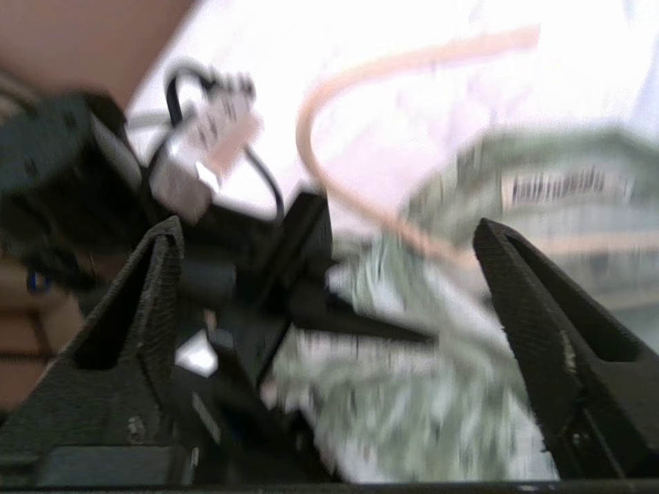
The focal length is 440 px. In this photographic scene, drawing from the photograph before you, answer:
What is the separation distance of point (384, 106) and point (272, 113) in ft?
0.567

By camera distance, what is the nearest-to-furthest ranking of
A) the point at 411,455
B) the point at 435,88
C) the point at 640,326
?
the point at 640,326 → the point at 411,455 → the point at 435,88

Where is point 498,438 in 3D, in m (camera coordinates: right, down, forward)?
(0.159, 0.181, 0.426)

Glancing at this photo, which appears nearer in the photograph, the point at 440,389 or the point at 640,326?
the point at 640,326

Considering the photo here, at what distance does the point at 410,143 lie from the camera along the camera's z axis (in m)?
0.538

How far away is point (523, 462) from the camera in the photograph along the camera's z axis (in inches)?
16.24

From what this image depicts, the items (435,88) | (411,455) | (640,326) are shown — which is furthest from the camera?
(435,88)

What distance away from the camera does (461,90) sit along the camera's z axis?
0.523 meters

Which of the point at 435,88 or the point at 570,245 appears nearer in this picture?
the point at 570,245

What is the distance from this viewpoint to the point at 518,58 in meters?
0.502

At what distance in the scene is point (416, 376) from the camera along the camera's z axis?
474mm

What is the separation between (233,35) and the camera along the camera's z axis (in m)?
0.721

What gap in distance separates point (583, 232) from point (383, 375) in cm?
24.4

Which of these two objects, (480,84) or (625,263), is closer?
(625,263)

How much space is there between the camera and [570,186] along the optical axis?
0.435 meters

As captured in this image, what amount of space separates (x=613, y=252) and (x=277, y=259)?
327mm

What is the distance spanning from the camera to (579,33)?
0.478 m

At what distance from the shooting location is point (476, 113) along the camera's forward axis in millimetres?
509

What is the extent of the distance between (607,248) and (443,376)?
0.635 ft

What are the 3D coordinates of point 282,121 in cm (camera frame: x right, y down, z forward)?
(-6.9, -18.2, 63.6)

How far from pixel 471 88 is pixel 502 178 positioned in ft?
0.428

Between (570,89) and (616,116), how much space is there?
5.3 centimetres

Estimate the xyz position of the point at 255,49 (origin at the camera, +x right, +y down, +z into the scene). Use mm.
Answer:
(-118, -314, 692)
